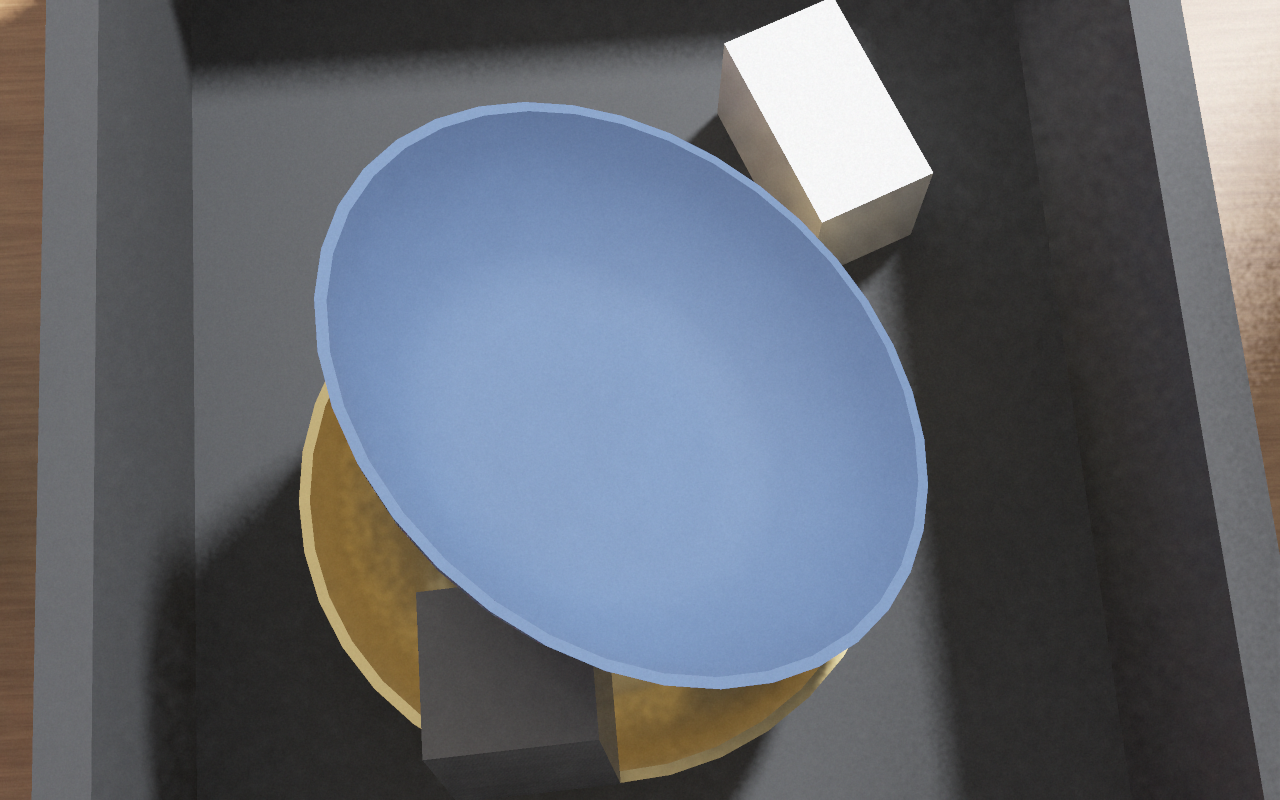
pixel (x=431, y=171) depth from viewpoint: 49.5 centimeters
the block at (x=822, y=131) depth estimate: 57.9 centimeters
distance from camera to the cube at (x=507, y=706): 47.2 centimeters
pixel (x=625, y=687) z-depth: 56.7 centimeters
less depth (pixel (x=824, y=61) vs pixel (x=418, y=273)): Pixel (x=418, y=273)
